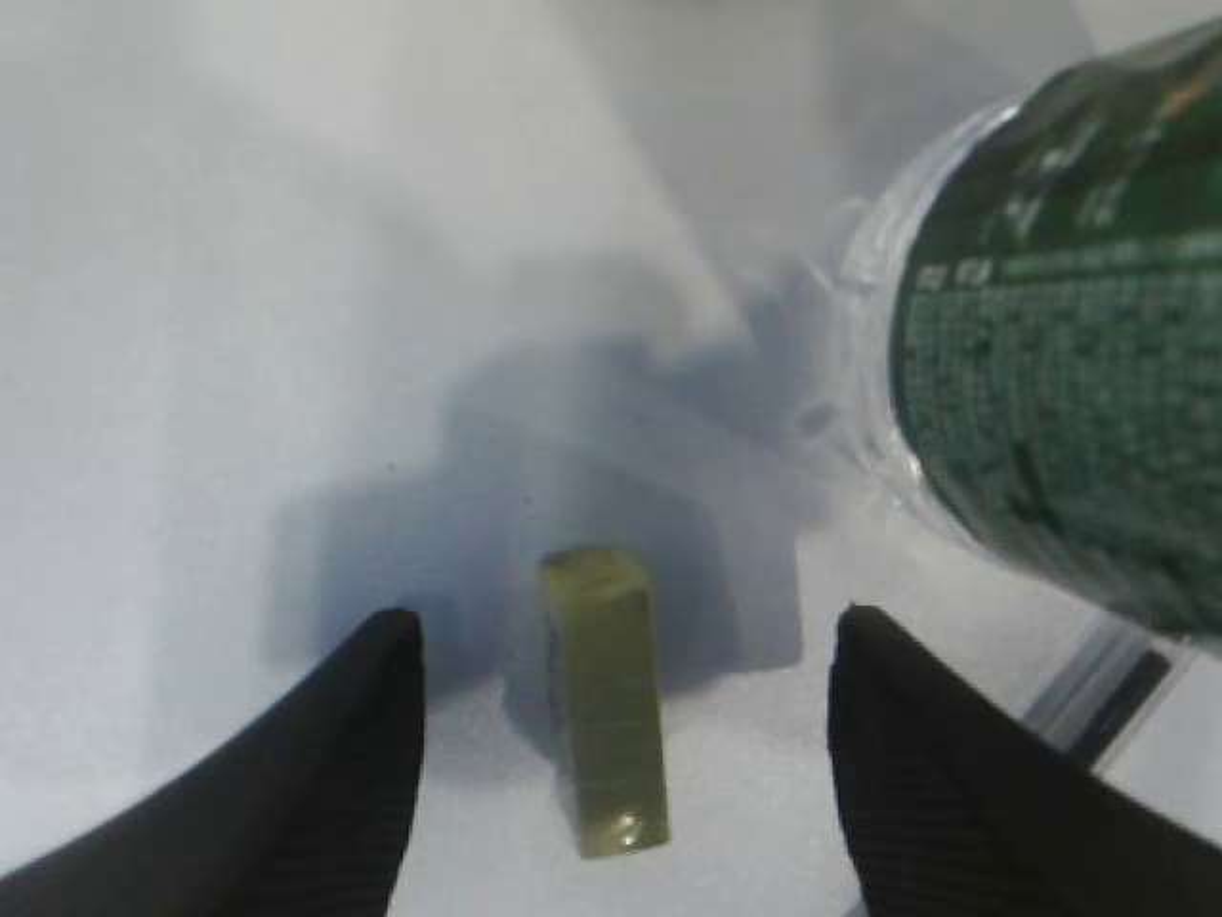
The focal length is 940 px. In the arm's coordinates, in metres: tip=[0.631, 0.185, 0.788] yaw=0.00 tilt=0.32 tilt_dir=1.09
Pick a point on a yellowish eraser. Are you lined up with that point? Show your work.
Yellowish eraser: at (600, 591)
Going straight down, the gripper lands at: (629, 675)
Gap right in the image ≈ -0.006 m
Gap up in the image ≈ 0.013 m
Image right, in the arm's axes = (cos(yaw), sin(yaw)) = (cos(0.00), sin(0.00)) = (1.000, 0.000)
Image up, in the arm's axes = (-sin(yaw), cos(yaw)) = (0.000, 1.000)
Move = gap right × image right + gap up × image up = -0.006 × (1.000, 0.000) + 0.013 × (0.000, 1.000) = (-0.006, 0.013) m
Goal = tip + move = (0.631, 0.185) + (-0.006, 0.013) = (0.625, 0.198) m
Distance to move = √((-0.006)² + 0.013²) = 0.014 m
Lined up (within 0.02 m)? 0.014 < 0.02, so yes
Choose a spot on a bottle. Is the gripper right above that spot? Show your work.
Bottle: at (1028, 287)
Going straight down, the gripper lands at: (629, 675)
Gap right in the image ≈ 0.024 m
Gap up in the image ≈ 0.047 m
Image right, in the arm's axes = (cos(yaw), sin(yaw)) = (cos(0.00), sin(0.00)) = (1.000, 0.000)
Image up, in the arm's axes = (-sin(yaw), cos(yaw)) = (0.000, 1.000)
Move = gap right × image right + gap up × image up = 0.024 × (1.000, 0.000) + 0.047 × (0.000, 1.000) = (0.024, 0.047) m
Goal = tip + move = (0.631, 0.185) + (0.024, 0.047) = (0.655, 0.232) m
Distance to move = √(0.024² + 0.047²) = 0.053 m
Lined up (within 0.02 m)? 0.053 ≥ 0.02, so no
